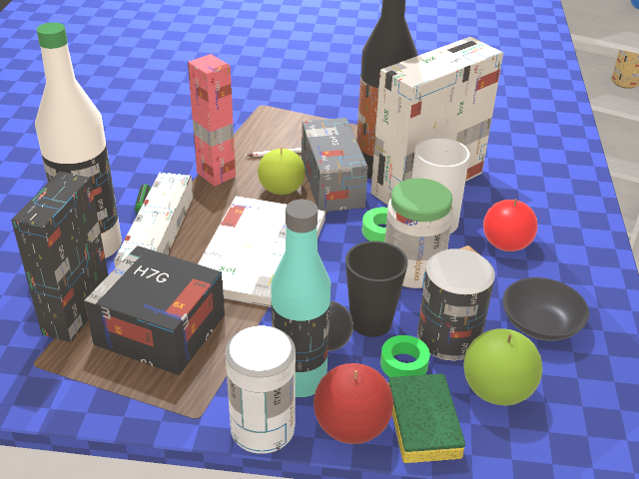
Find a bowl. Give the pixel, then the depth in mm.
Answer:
[545, 308], 995 mm

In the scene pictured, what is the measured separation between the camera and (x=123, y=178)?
3.927ft

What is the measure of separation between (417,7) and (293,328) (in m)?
1.079

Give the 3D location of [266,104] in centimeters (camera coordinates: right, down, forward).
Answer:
(-9.0, -22.7, 137.5)

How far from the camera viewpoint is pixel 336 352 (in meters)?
0.936

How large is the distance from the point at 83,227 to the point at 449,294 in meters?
0.408

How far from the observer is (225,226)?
1088 mm

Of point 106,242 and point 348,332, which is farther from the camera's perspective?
point 106,242

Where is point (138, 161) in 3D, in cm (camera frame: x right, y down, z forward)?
(-27.2, -11.8, 123.3)

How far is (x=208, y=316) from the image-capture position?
0.932m

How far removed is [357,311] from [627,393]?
30.8cm

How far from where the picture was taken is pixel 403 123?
106.2 centimetres

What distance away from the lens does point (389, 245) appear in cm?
93.7

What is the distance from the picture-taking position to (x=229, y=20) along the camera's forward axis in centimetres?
163.3

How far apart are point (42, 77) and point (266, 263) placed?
2.157ft

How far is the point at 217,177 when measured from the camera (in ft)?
3.866

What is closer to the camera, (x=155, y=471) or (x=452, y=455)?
(x=452, y=455)

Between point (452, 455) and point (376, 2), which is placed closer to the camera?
point (452, 455)
